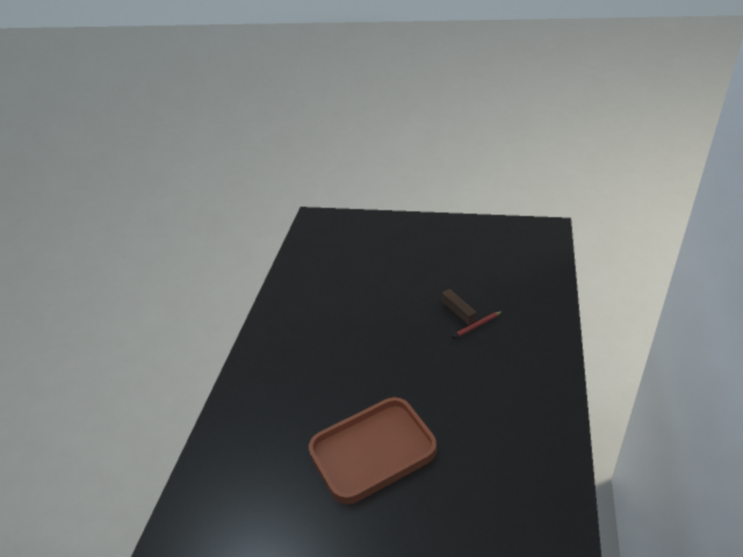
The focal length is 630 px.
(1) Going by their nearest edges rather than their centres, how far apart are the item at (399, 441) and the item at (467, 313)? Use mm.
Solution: 197
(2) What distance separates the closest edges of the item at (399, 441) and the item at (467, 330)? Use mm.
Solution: 155
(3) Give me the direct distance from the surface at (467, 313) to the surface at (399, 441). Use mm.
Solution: 259
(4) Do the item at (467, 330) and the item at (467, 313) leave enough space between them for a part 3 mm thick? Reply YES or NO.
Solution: YES
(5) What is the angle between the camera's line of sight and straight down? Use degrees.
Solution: 50
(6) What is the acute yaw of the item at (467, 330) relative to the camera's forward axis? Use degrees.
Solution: 62
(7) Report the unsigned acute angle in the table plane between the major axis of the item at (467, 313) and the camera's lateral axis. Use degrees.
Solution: 58
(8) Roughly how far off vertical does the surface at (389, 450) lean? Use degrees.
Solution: 90
